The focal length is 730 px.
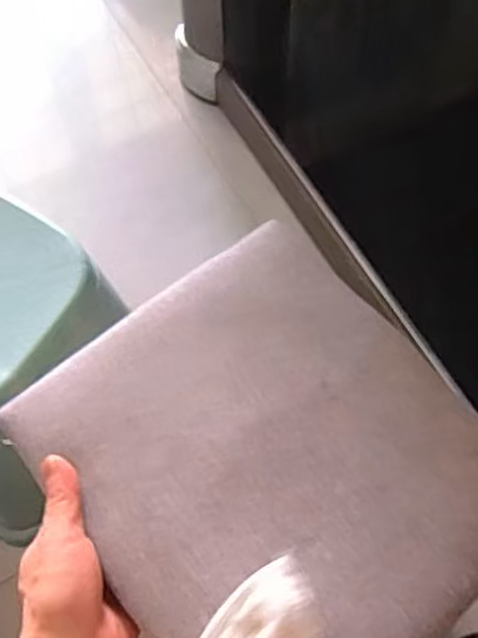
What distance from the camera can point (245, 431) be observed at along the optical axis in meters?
0.497

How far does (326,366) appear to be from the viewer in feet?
1.686

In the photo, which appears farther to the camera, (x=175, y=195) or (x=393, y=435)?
(x=175, y=195)

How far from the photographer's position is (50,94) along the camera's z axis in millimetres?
1170

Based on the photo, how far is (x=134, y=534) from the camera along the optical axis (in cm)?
46.7

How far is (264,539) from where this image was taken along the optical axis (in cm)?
46.3

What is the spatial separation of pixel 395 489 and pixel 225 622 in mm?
137

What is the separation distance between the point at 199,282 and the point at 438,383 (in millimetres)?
190

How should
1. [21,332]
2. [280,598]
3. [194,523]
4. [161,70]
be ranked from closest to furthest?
[280,598], [194,523], [21,332], [161,70]

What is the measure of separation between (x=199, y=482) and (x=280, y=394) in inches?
3.24

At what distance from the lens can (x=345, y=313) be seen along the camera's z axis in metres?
0.534

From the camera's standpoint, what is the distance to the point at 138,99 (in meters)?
1.115

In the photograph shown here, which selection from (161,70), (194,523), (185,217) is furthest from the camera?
(161,70)

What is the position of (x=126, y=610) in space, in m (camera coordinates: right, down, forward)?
(-0.070, 0.183, 0.454)

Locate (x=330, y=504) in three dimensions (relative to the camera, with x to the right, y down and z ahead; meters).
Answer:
(0.060, 0.121, 0.472)

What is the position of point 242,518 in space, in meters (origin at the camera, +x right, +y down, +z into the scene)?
(0.002, 0.130, 0.470)

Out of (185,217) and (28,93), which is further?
(28,93)

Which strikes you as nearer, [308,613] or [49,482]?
[308,613]

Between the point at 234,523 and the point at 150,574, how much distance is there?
0.061 metres

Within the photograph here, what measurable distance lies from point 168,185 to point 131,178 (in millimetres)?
57

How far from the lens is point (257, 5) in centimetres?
89.5

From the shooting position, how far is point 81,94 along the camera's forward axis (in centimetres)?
114.4

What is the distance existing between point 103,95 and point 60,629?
893mm
